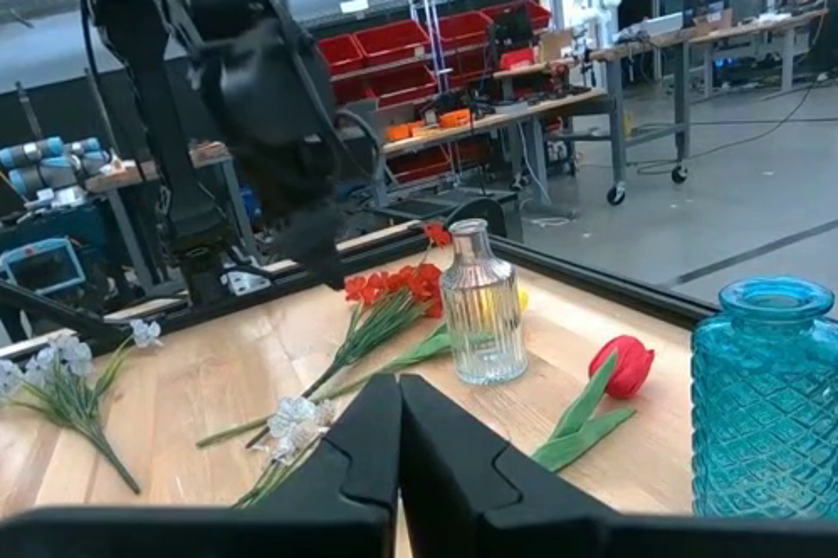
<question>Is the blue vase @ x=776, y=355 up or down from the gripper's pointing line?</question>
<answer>Down</answer>
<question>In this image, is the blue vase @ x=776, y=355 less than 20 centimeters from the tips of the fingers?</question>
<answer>Yes</answer>
